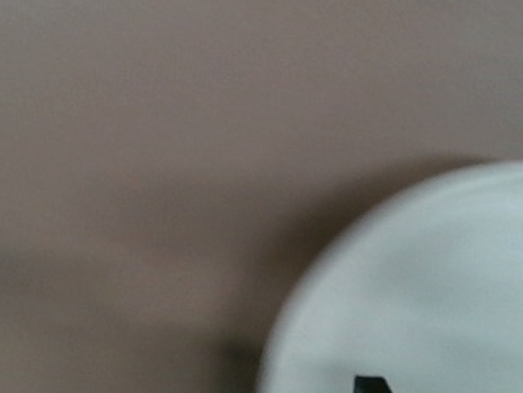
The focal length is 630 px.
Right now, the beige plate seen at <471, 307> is 6 inches from the gripper tips.
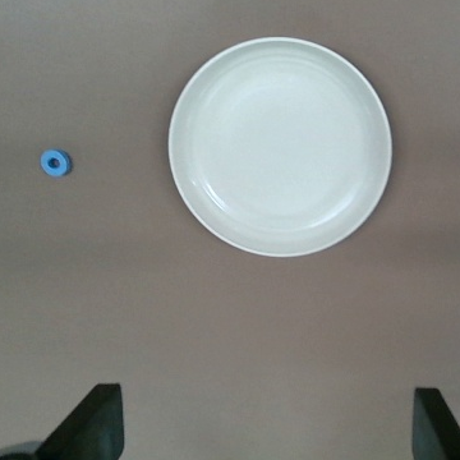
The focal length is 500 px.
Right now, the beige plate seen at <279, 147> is 13 inches from the gripper tips.
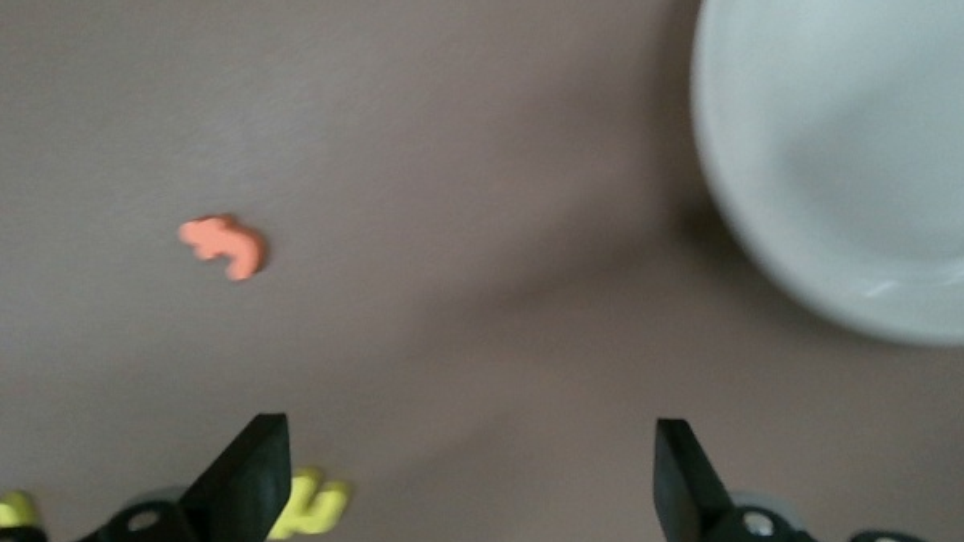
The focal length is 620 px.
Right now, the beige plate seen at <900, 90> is 8 inches from the gripper tips.
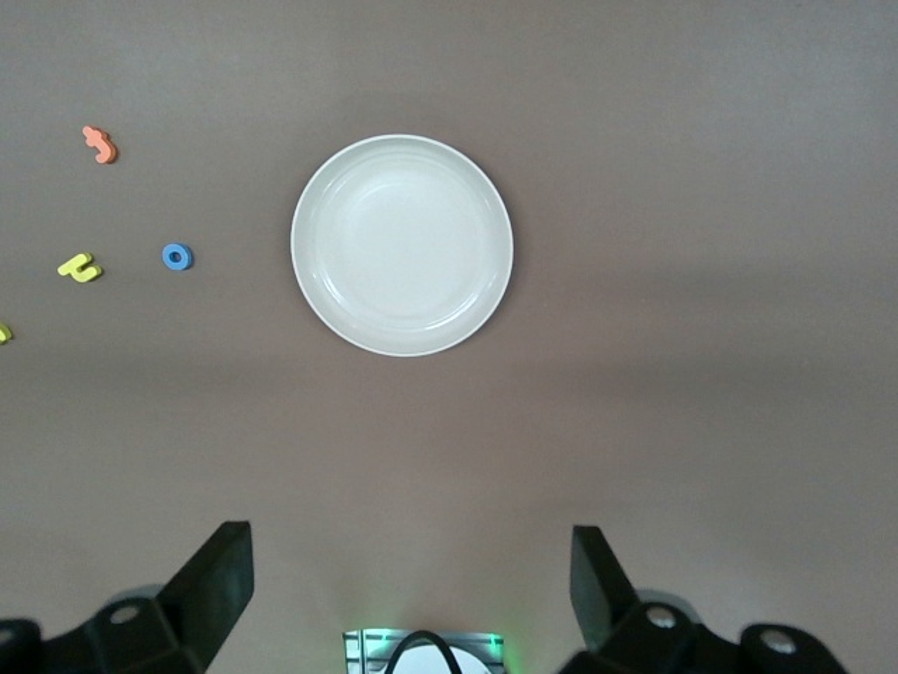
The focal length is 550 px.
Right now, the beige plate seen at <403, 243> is 15 inches from the gripper tips.
